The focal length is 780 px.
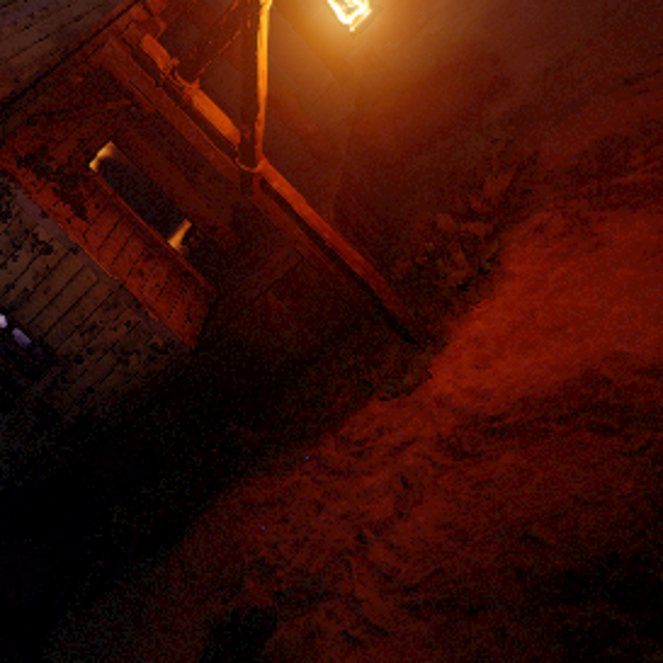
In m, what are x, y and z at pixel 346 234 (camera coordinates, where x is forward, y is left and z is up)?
(8.73, -0.09, 0.97)

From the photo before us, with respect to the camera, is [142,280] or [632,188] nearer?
[632,188]

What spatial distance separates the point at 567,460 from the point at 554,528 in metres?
0.52

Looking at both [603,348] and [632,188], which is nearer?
[603,348]

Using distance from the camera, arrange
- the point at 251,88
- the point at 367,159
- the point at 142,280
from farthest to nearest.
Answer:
1. the point at 367,159
2. the point at 142,280
3. the point at 251,88

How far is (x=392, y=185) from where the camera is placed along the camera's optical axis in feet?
36.6

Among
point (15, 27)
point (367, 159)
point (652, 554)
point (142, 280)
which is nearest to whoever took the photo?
point (652, 554)

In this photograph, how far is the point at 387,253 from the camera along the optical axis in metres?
9.33

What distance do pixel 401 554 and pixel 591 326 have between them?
78.1 inches

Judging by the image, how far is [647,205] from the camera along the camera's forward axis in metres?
6.41

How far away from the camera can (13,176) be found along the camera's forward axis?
311 inches

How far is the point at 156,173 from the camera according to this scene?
10.7 m

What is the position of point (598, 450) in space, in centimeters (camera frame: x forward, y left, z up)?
(469, -145, -71)

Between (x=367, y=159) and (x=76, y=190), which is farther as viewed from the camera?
(x=367, y=159)

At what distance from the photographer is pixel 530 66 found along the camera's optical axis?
11.0 meters

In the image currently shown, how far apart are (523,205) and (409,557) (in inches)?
159

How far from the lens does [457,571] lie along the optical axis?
15.2 feet

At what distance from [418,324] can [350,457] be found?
1.32 metres

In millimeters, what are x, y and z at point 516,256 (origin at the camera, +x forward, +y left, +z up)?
(7278, -1489, 568)

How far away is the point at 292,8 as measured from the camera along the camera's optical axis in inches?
536

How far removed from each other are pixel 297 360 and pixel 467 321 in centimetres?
228

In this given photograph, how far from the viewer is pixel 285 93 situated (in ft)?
33.8

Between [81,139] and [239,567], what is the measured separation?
18.9ft
